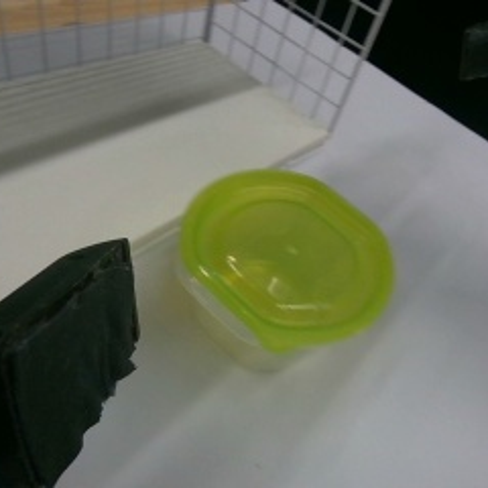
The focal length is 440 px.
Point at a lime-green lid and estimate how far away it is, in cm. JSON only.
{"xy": [285, 251], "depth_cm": 21.5}
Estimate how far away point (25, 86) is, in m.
0.293
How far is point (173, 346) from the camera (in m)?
0.226
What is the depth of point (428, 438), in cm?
23.9
